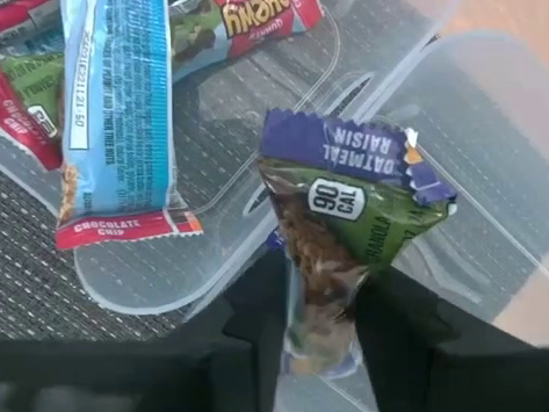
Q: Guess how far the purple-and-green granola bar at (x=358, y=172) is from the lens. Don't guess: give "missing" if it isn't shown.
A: 75 millimeters.
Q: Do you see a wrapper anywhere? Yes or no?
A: Yes.
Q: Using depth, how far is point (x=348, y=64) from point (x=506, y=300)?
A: 153 millimeters.
